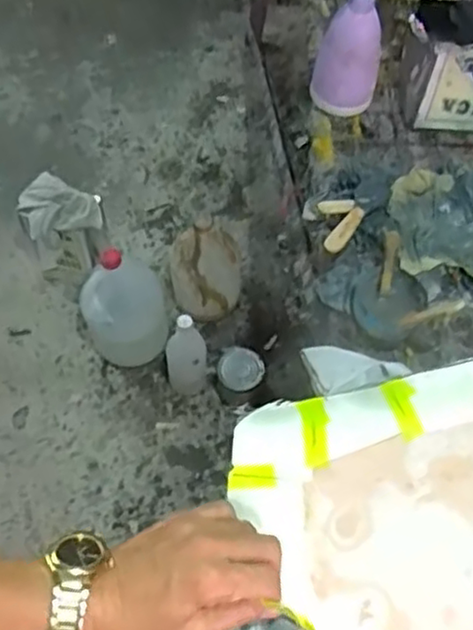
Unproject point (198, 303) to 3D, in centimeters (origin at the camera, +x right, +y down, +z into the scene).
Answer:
(-8.4, -2.6, 151.8)

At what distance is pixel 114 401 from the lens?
1.500 metres

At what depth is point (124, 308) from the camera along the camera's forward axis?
1.414 metres

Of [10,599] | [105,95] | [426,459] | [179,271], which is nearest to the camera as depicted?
[10,599]

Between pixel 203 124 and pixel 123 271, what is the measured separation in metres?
0.762

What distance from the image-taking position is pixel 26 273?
5.688 feet

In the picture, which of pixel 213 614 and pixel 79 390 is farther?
pixel 79 390

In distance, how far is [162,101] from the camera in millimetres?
1985

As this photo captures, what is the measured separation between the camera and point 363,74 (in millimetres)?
888

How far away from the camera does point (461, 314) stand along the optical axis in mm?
797

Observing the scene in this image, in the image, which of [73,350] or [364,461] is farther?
[73,350]

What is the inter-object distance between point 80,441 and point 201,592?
1.109m

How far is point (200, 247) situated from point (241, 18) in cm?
99.6

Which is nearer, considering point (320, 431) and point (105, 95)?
point (320, 431)

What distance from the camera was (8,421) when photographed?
1.464 m

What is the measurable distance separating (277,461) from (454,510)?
0.437 feet

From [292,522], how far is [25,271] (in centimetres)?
139.7

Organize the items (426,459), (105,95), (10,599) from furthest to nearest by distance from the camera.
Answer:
(105,95) > (426,459) > (10,599)

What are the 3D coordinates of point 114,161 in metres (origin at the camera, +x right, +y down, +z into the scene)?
(-0.328, -0.412, 1.881)

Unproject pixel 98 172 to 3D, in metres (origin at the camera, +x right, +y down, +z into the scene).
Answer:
(-0.367, -0.379, 1.862)

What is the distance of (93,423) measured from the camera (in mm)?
1474

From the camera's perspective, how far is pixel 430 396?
0.537 metres

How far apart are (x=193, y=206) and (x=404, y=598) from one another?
143.3 centimetres
